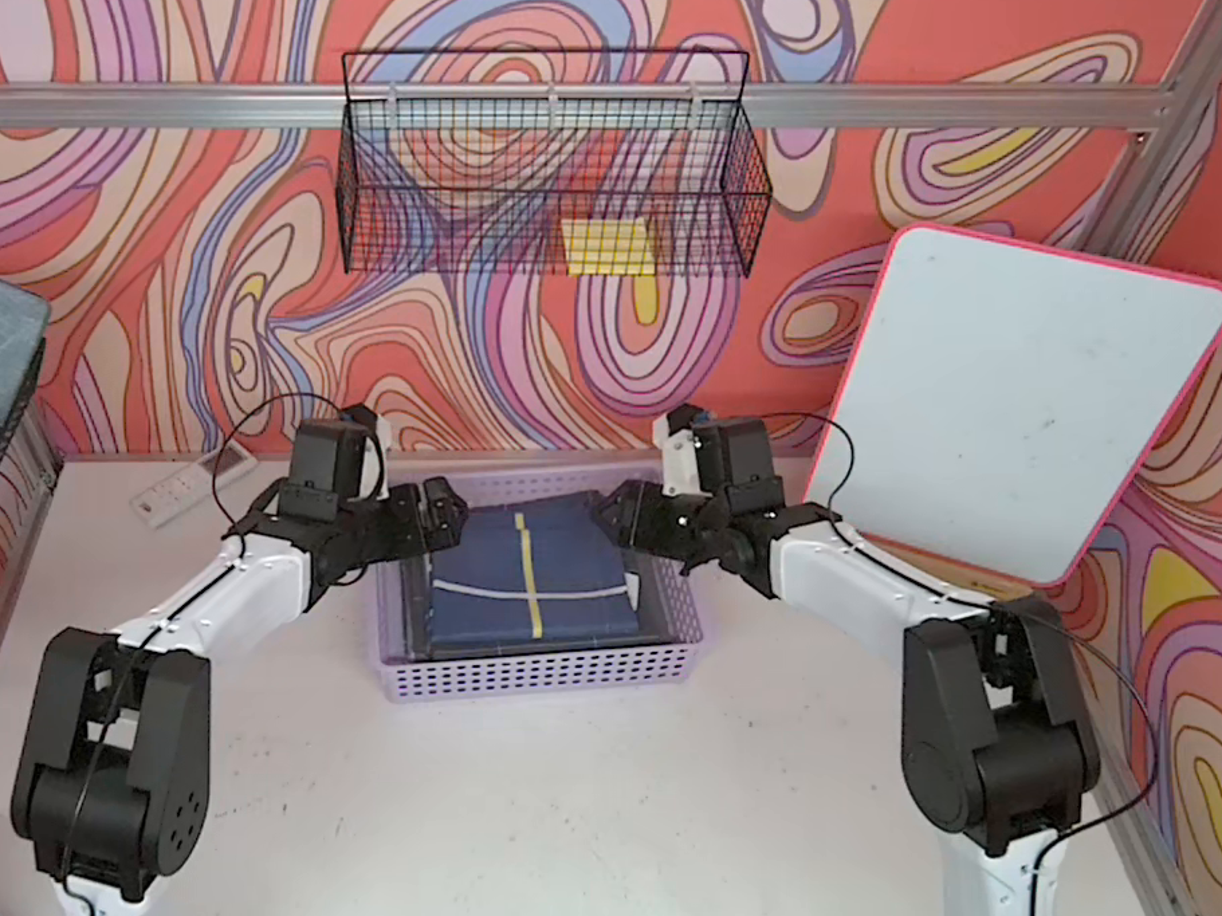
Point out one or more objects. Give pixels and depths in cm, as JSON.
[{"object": "white remote control", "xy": [168, 499], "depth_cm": 116.3}]
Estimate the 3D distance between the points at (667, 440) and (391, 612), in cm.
35.0
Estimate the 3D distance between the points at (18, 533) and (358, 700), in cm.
52.2
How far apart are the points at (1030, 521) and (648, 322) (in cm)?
44.7
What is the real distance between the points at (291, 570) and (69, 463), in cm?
68.3
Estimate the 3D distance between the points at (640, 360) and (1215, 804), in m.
0.71
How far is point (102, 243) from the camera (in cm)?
104.1
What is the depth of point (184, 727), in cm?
53.2
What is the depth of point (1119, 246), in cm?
100.8
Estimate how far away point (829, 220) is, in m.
1.03
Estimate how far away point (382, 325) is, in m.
1.12
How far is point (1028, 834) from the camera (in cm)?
59.2
